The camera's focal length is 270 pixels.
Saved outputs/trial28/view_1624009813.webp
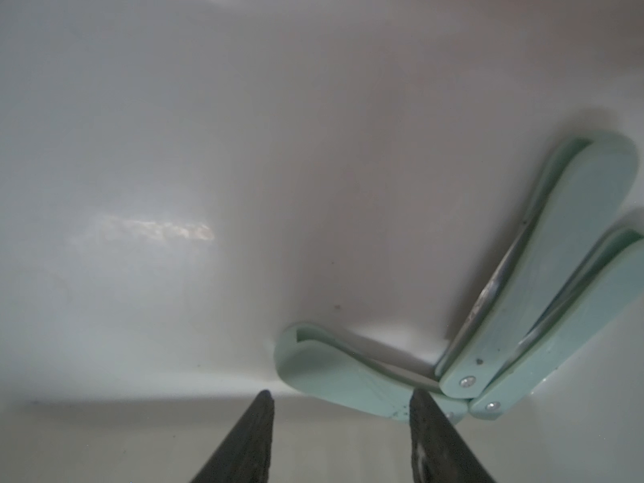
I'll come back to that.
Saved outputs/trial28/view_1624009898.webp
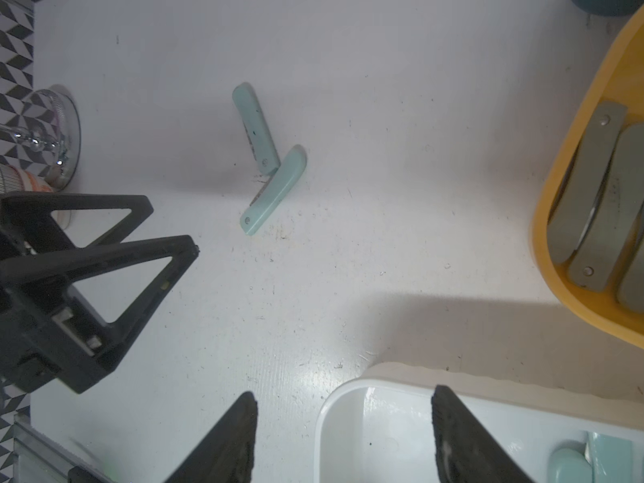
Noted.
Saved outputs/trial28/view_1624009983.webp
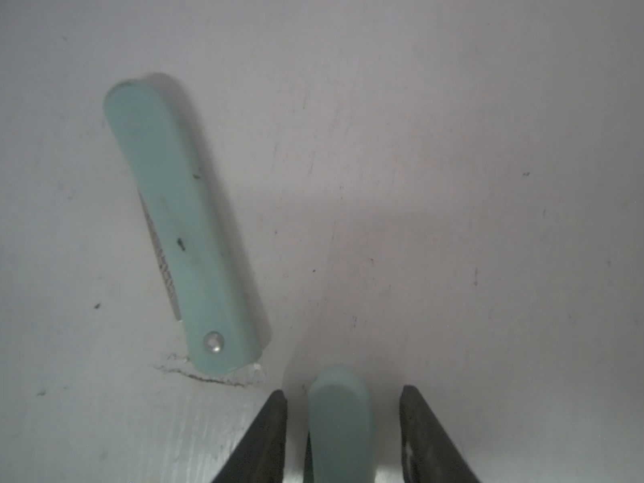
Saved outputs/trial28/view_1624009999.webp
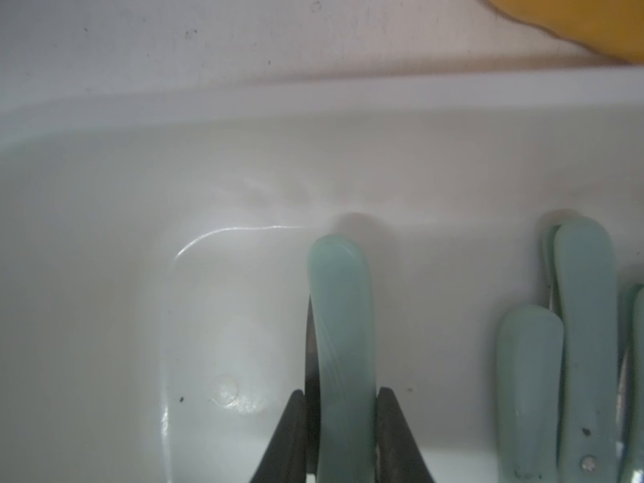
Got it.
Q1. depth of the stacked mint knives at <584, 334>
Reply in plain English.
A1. About 99 mm.

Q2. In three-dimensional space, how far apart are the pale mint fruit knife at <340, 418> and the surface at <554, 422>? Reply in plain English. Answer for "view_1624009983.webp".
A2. Looks like 75 mm.

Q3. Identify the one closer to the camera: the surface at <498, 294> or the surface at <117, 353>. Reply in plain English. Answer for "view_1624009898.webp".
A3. The surface at <117, 353> is nearer.

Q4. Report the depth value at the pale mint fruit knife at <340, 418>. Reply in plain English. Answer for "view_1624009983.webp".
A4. Somewhere near 87 mm.

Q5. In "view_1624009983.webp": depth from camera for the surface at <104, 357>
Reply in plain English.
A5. I'd estimate 93 mm.

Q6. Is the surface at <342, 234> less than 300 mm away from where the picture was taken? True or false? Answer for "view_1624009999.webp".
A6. true

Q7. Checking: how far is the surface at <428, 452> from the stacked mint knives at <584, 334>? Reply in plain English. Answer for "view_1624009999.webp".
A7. It comes to 72 mm.

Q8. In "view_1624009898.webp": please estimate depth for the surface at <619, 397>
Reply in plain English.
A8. Approximately 176 mm.

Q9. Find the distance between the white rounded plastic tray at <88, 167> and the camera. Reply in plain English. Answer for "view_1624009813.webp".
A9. 58 mm from the camera.

